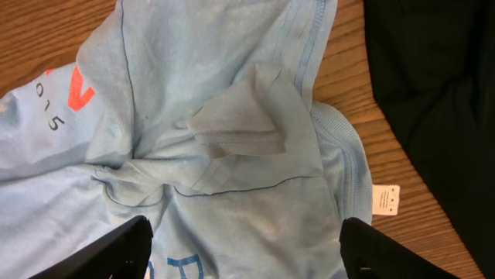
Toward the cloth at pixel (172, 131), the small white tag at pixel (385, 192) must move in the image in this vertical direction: up.
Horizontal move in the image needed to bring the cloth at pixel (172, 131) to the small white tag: right.
